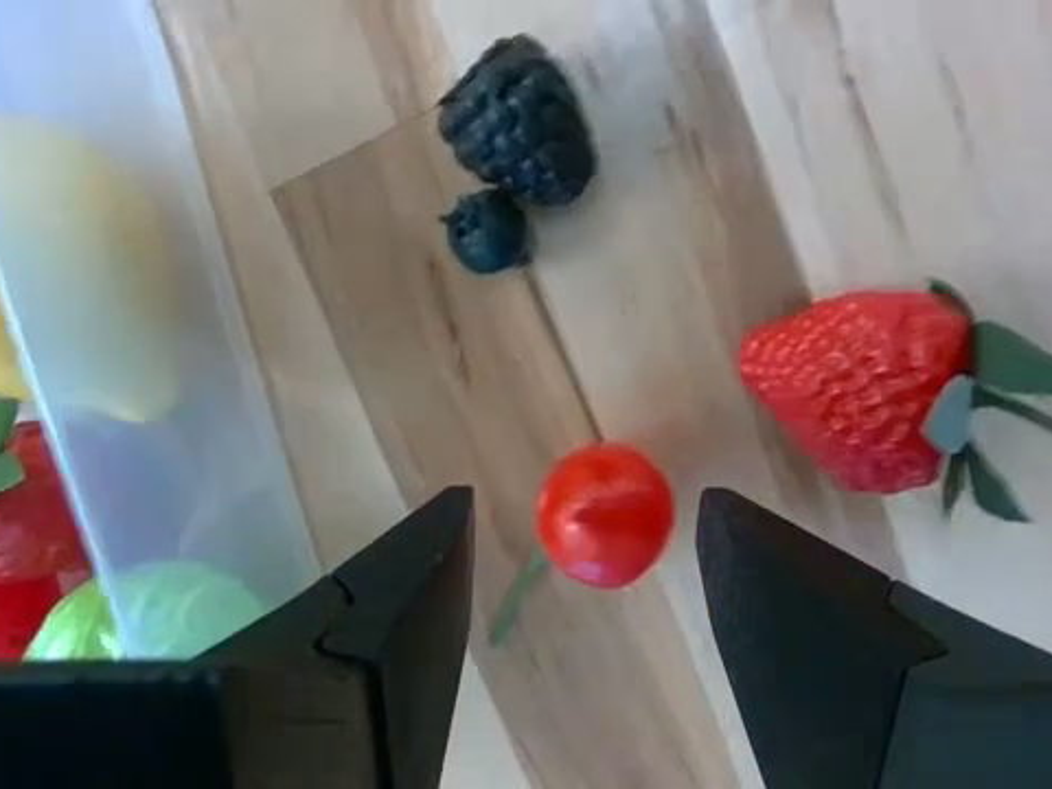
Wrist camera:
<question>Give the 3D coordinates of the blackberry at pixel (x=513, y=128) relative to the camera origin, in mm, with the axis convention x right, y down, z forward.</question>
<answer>[-3, -42, 108]</answer>
